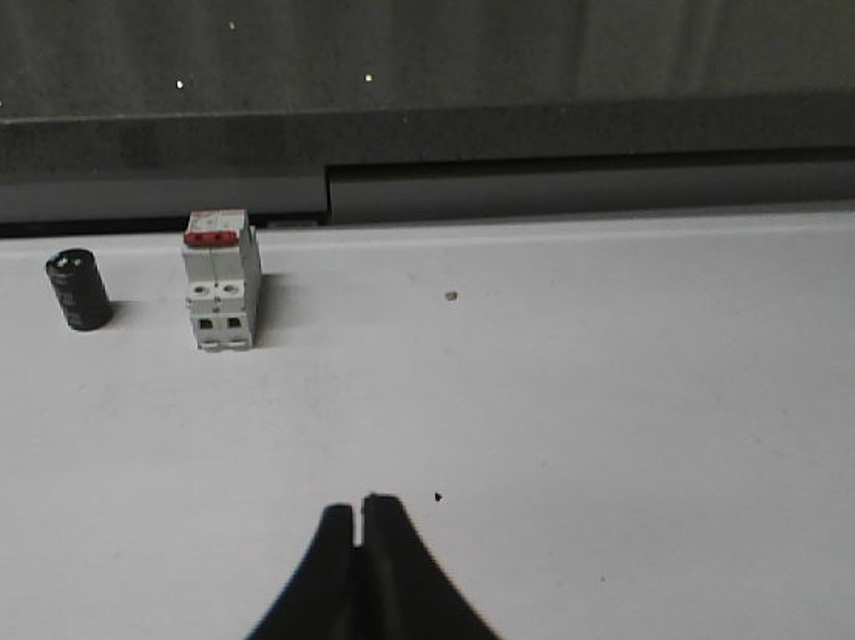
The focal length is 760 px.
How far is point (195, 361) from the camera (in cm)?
47.5
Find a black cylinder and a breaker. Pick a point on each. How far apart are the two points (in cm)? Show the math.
Black cylinder: pixel (71, 270), depth ≈ 47.3 cm
Breaker: pixel (223, 261), depth ≈ 45.3 cm
Offset across the image ≈ 9.7 cm
Depth offset = 47.3 - 45.3 = 2.0 cm
Distance = sqrt(offset across the image^2 + depth offset^2) = sqrt(9.7^2 + 2.0^2) = 9.9 cm
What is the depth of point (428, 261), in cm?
54.2
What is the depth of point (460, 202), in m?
0.570
